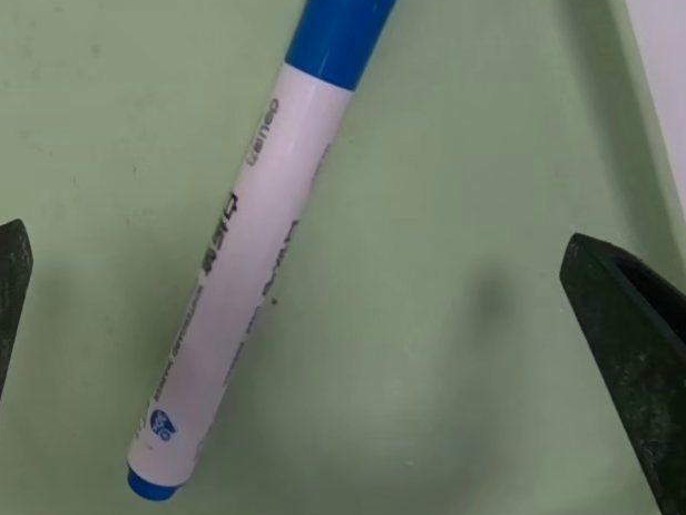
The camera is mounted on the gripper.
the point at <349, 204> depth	16.0 cm
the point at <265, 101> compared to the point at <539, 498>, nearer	The point at <265, 101>
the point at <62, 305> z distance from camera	16.3 cm
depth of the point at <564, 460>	18.5 cm
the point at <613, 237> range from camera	16.7 cm
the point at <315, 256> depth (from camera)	16.3 cm
